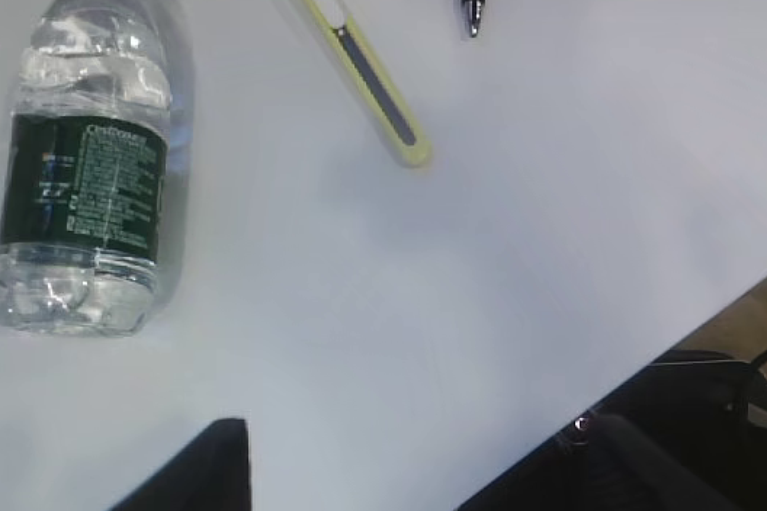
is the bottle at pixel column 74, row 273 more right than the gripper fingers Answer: no
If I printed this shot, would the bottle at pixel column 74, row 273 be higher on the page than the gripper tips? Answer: yes
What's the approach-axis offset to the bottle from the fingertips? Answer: 15.2 cm
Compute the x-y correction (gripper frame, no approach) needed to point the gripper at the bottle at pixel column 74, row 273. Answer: left by 12.7 cm / down by 2.2 cm
